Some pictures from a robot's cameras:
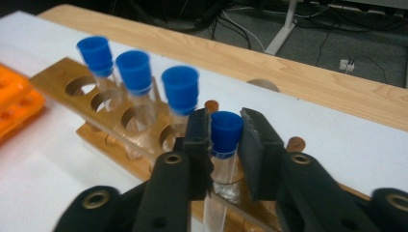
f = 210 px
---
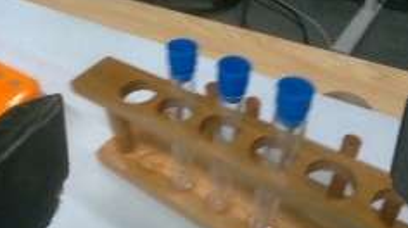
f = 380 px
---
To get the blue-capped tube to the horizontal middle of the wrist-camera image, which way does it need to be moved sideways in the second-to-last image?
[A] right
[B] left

[A]

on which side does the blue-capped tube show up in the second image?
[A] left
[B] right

[B]

